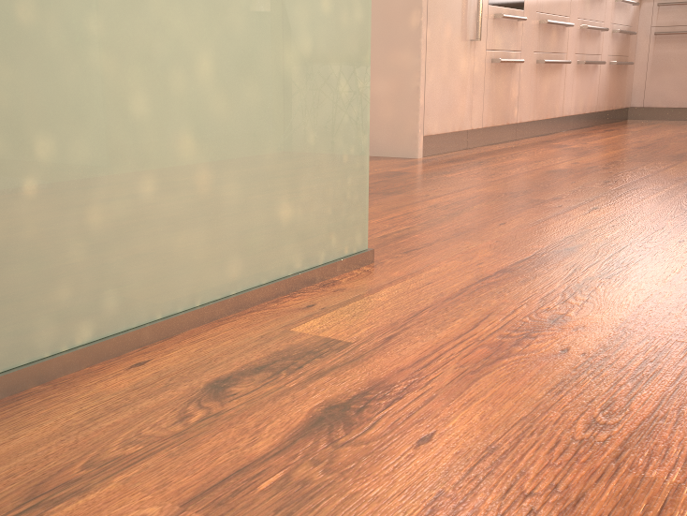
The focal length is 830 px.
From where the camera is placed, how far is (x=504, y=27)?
4247mm

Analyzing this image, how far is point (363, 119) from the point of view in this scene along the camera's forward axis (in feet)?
5.02

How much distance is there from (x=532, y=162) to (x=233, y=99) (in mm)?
2424

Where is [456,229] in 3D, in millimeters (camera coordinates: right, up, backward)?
(261, 64, -1955)

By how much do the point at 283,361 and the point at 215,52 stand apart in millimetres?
450

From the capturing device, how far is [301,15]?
1.33 meters

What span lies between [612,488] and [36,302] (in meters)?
0.65

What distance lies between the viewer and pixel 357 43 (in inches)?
58.3

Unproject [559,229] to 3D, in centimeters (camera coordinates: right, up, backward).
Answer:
(50, 6, -195)

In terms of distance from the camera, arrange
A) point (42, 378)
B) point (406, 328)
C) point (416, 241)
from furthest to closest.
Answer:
point (416, 241) > point (406, 328) > point (42, 378)

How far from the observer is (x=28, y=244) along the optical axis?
3.05ft

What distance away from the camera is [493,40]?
4.15 m

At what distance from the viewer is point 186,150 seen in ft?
3.73

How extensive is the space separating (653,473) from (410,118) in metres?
2.96

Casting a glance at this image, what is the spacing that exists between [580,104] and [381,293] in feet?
14.6

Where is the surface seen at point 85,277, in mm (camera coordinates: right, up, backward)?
(-320, -24, -1006)

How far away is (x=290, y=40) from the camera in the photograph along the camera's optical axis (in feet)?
4.31

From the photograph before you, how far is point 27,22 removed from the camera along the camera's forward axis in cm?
90

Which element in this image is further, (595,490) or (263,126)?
(263,126)

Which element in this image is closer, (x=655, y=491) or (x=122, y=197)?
(x=655, y=491)

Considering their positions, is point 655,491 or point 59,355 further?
point 59,355

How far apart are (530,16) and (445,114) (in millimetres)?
1089

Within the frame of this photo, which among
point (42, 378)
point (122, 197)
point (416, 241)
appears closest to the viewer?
point (42, 378)
